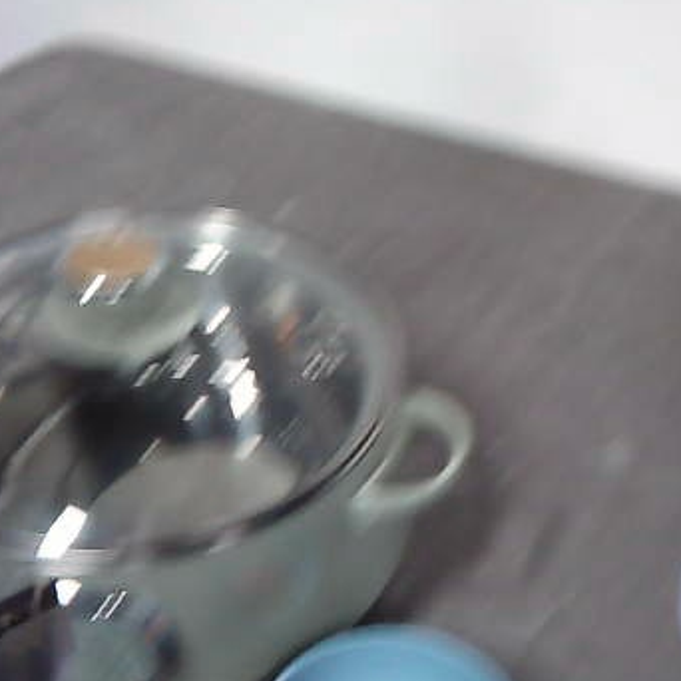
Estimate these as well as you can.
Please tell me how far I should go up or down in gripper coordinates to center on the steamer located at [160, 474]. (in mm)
142mm down
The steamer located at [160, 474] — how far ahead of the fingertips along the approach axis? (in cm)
36.6cm
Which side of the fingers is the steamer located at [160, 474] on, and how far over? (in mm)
130mm to the left
